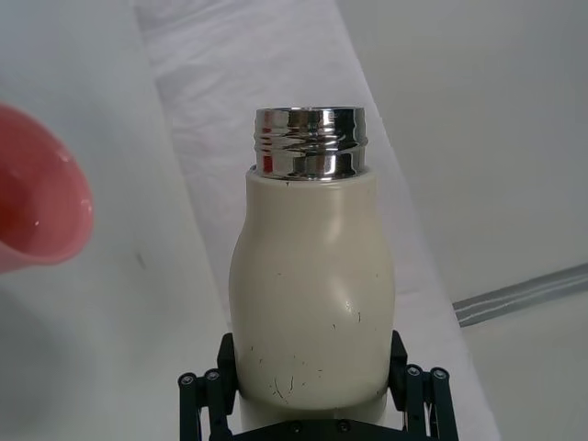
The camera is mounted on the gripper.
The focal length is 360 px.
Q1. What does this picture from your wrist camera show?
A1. A cream-coloured bottle with a shiny metal threaded neck sits between black gripper fingers, above a pale surface with a white cloth and part of a pink cup-like object on the left.

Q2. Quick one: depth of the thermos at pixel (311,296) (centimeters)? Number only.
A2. 12.1

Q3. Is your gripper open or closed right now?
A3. It is open, with its fingers apart on either side of the bottle.

